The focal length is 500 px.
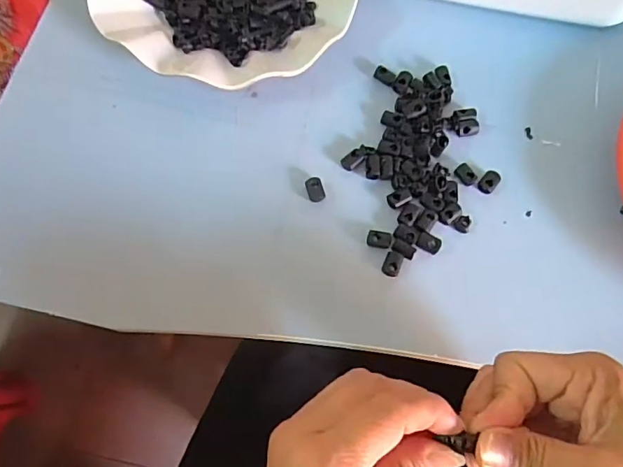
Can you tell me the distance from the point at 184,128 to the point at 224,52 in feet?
0.19

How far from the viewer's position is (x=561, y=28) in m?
0.38

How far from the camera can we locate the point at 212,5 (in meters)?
0.35

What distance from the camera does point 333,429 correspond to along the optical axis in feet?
0.68

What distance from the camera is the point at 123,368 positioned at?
35.96 inches

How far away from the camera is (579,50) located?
1.251ft

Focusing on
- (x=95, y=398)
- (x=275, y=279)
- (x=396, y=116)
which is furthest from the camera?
(x=95, y=398)

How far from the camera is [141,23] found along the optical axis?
0.34 metres

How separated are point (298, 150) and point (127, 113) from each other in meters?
0.12

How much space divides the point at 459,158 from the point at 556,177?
0.07 m

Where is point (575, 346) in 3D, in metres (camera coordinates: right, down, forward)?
(0.179, 0.077, 0.341)

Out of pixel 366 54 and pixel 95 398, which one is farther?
pixel 95 398

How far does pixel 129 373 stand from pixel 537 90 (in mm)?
823

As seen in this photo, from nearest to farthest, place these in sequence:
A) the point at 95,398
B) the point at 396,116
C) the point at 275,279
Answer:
the point at 275,279
the point at 396,116
the point at 95,398

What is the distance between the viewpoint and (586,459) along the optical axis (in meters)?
0.20

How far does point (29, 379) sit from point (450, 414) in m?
0.86

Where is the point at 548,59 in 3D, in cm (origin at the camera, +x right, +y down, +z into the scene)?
(17.8, -13.1, 37.8)

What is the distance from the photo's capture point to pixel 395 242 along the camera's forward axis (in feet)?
1.06

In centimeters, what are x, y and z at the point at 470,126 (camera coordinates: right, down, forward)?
(11.0, -7.5, 34.9)

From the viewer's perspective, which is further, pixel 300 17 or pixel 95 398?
pixel 95 398

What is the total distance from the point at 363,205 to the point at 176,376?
2.403ft

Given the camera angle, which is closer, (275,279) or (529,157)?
(275,279)

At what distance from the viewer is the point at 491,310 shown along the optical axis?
1.054 ft
